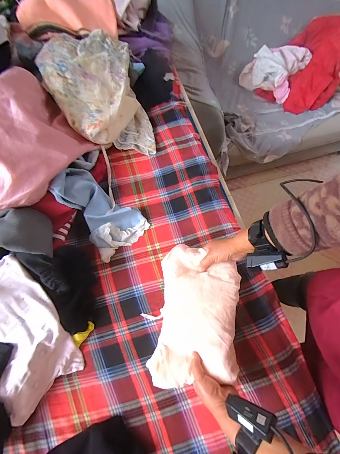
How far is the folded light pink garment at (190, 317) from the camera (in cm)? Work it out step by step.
Opposite edges: (180, 243), (179, 388)
Real size ≈ 33.0 cm
Apparent size = √((180 − 179)² + (388 − 243)²) = 145 px
Focal length ≈ 210 px
Distance from the camera = focal length × real size / apparent size = 210 × 33.0 / 145 = 47.8 cm
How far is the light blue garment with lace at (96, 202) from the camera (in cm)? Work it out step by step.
Opposite edges: (71, 163), (132, 244)
Real size ≈ 28.6 cm
Apparent size = √((132 − 71)² + (244 − 163)²) = 101 px
Distance from the camera = focal length × real size / apparent size = 210 × 28.6 / 101 = 59.5 cm
